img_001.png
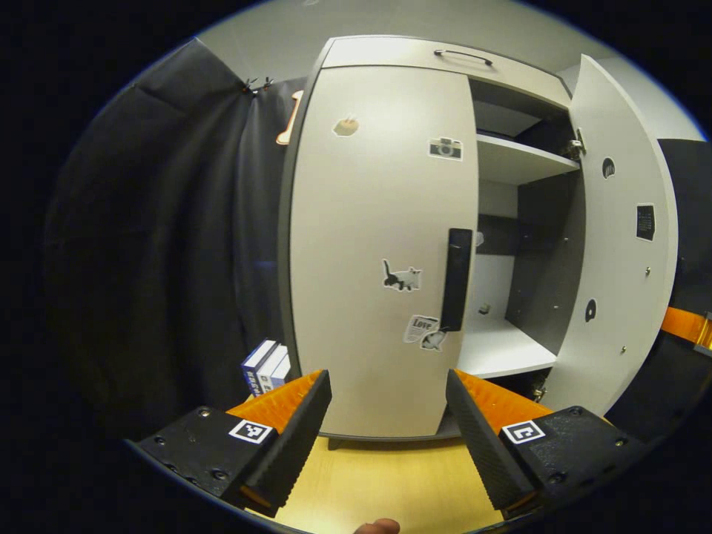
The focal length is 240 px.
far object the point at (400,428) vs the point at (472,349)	The point at (472,349)
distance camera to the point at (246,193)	76.2 cm
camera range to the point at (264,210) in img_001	76.4 cm
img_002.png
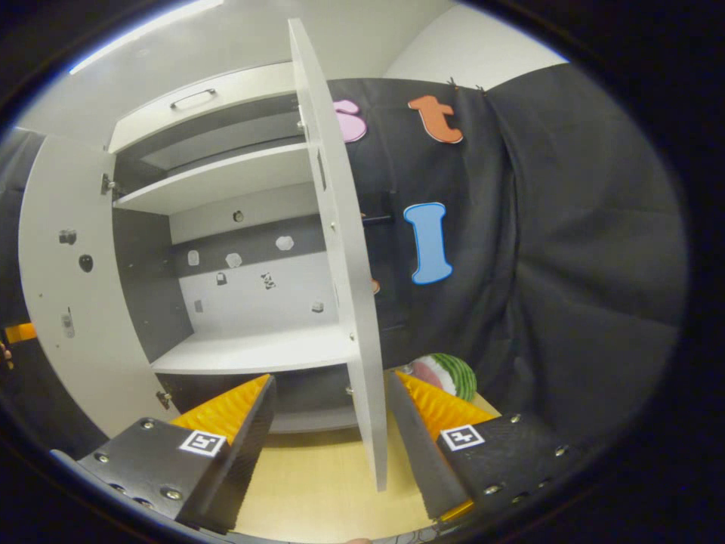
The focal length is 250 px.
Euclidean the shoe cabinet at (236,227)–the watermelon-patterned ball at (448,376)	77.6 cm
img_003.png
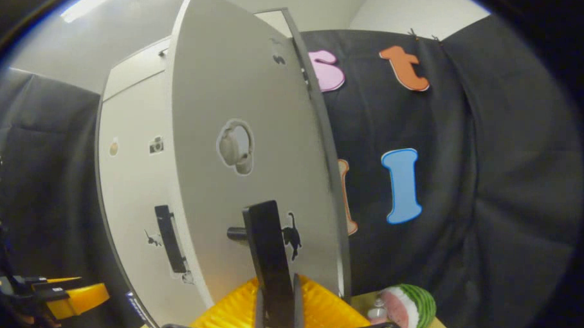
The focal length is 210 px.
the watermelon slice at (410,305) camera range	41.5 cm
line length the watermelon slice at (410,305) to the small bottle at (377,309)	11.1 cm
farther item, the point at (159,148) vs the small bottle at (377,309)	The small bottle at (377,309)
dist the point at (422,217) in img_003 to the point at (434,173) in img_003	19.2 cm
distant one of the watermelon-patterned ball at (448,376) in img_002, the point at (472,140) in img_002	The point at (472,140) in img_002
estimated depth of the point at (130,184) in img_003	30.3 cm
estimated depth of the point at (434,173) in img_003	63.3 cm
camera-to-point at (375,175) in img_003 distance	67.4 cm
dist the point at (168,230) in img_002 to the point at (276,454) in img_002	83.8 cm
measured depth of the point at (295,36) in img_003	34.1 cm
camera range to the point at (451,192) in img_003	61.1 cm
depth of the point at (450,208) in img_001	28.3 cm
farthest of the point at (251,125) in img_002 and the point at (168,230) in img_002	The point at (168,230) in img_002
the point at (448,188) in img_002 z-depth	74.7 cm
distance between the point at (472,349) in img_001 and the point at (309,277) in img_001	38.9 cm
